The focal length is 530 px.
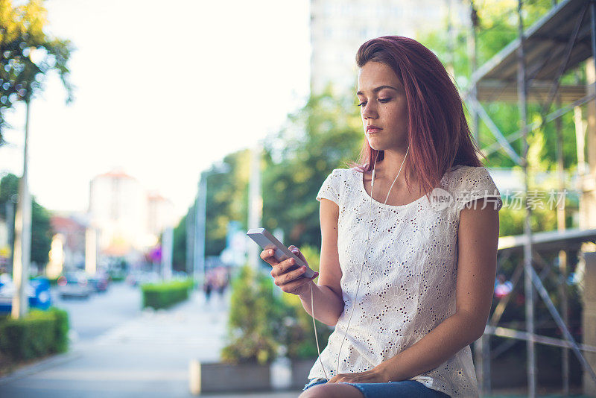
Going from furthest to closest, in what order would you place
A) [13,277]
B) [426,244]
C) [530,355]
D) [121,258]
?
[121,258] → [13,277] → [530,355] → [426,244]

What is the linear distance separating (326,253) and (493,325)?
23.4ft

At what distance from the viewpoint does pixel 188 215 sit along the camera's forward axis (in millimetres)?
58125

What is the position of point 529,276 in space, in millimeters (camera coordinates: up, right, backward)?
(-842, 2502, -5723)

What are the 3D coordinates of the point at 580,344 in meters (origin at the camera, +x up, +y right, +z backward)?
(-1.97, 3.83, -7.17)

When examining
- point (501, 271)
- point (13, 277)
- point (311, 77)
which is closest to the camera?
point (13, 277)

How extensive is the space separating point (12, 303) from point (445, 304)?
30.7 feet

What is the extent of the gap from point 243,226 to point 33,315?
17.7m

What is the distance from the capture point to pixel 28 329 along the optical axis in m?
8.54

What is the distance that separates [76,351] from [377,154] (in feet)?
35.3

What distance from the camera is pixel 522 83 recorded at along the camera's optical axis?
5.83 meters

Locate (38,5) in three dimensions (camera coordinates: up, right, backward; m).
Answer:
(1.05, -1.41, -2.88)

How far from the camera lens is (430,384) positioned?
1.38m

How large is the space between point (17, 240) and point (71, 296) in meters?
23.2

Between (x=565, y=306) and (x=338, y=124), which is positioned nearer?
(x=565, y=306)

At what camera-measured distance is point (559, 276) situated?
8.18m

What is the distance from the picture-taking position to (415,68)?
1542mm

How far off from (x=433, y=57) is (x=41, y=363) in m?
9.31

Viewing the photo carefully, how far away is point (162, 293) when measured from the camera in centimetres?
2273

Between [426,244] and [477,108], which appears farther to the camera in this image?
[477,108]

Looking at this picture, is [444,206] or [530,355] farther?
[530,355]

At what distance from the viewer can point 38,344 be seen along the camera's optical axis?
904 cm

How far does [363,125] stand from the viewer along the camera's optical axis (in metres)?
1.65
